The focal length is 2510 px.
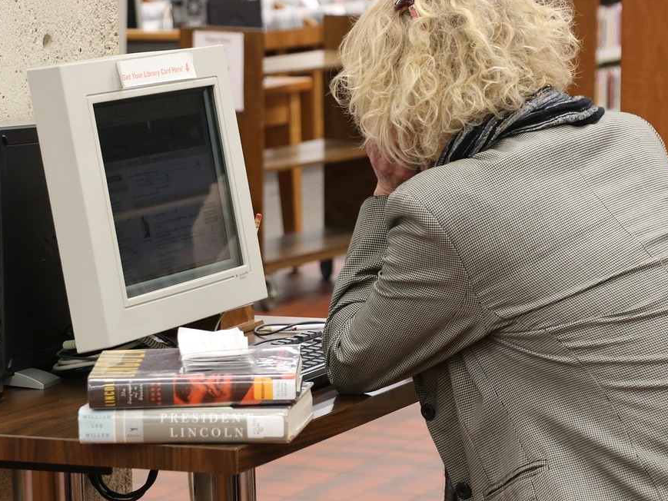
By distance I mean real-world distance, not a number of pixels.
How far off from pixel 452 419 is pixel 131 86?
659 mm

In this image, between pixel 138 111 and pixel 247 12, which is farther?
pixel 247 12

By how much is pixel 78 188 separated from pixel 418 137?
0.47 metres

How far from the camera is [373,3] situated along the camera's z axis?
3717mm

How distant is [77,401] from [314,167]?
56.0 feet

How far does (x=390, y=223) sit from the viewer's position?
330 cm

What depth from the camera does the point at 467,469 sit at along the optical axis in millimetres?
3376

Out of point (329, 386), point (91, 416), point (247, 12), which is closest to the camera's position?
point (91, 416)

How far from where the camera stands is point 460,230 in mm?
3125

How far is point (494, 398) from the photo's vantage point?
323 centimetres

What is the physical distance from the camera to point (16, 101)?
4.14 m

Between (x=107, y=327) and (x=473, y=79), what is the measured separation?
595 millimetres

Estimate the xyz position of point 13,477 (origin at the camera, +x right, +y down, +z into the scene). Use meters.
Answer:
(-0.46, 0.32, 3.57)

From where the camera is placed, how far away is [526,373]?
3197mm

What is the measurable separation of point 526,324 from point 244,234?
36.7 inches

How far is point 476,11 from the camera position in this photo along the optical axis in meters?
3.42

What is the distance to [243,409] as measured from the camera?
2.96 meters

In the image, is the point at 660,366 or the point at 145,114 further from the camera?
the point at 145,114

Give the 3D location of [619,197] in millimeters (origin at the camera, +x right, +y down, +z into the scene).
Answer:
(374, -70, 3293)

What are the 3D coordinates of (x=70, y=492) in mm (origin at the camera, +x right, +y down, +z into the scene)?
(-388, 356, 3693)

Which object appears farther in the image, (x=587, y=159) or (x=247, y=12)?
(x=247, y=12)

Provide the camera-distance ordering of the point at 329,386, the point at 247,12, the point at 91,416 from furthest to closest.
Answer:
1. the point at 247,12
2. the point at 329,386
3. the point at 91,416

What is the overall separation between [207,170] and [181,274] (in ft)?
0.78
